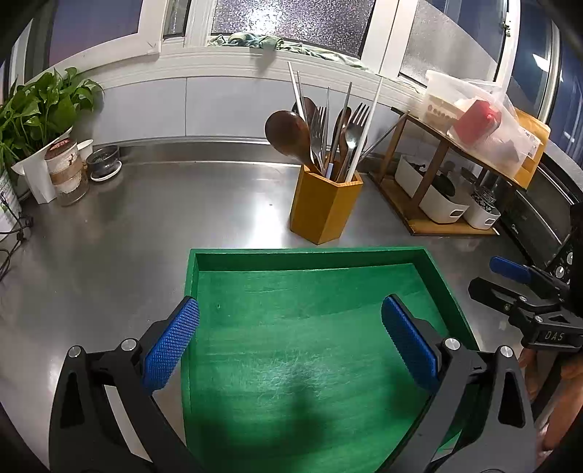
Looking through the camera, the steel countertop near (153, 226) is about 28.9 cm away.
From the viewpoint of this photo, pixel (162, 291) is 22.2 cm away.
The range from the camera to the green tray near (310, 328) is 21.8 cm.
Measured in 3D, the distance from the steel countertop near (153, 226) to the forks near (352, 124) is 32.4 cm.
